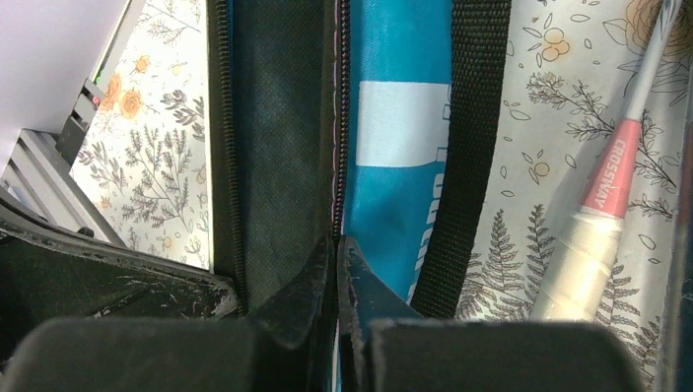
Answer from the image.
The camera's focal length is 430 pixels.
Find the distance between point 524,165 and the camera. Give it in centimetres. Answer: 23.2 centimetres.
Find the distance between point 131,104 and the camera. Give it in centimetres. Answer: 39.1 centimetres.
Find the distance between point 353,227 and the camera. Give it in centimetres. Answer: 14.1 centimetres.
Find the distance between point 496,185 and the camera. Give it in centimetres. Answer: 23.8 centimetres.
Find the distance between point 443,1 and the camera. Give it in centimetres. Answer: 13.0 centimetres.
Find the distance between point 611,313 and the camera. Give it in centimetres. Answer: 21.1 centimetres.
